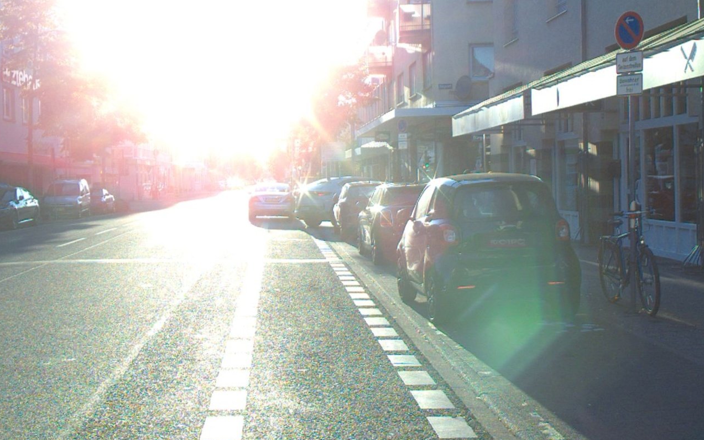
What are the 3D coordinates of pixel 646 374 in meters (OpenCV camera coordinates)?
(2.34, 1.17, 7.12)

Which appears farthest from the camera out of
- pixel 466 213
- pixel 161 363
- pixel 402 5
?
pixel 402 5

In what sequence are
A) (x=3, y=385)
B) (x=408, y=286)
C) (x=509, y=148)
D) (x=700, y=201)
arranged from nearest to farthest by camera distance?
(x=3, y=385) → (x=408, y=286) → (x=700, y=201) → (x=509, y=148)

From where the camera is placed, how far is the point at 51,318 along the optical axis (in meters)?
10.3

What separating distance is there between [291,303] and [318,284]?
6.10 feet

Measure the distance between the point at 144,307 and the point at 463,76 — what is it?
26.1m

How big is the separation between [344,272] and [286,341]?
6.30m

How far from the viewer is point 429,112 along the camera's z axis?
33.8 meters

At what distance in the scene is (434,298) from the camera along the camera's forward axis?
9.82 metres

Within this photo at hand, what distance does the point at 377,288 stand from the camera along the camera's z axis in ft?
42.8

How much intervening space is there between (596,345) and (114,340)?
4619mm

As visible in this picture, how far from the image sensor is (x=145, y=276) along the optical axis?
47.2ft

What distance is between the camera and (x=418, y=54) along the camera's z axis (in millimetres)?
39429

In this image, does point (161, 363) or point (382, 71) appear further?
point (382, 71)

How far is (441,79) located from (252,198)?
8.77 metres

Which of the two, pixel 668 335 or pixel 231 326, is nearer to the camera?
pixel 668 335

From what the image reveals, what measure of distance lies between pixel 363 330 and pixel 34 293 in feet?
17.3

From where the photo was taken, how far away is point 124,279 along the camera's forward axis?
45.8ft

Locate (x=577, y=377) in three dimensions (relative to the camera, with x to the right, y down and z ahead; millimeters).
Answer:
(1796, 1195, 7153)

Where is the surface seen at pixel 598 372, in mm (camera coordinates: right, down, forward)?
(1976, 1161, 7198)

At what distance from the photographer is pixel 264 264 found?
53.8 feet

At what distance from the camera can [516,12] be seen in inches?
963

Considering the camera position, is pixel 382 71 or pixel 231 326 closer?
pixel 231 326
